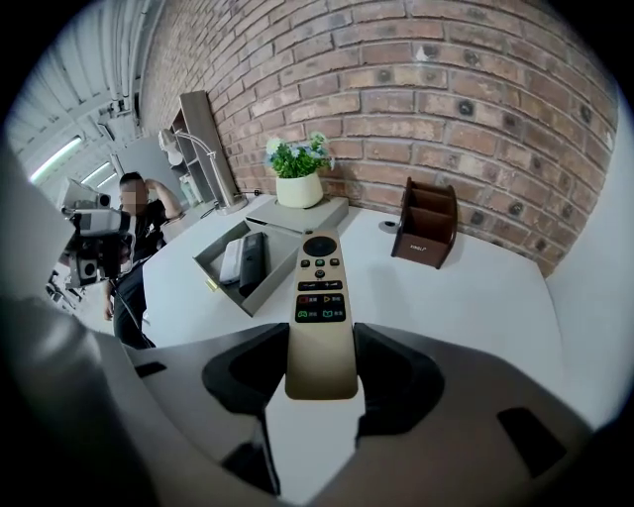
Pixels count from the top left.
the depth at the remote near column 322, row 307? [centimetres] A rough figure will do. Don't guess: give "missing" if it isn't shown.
10
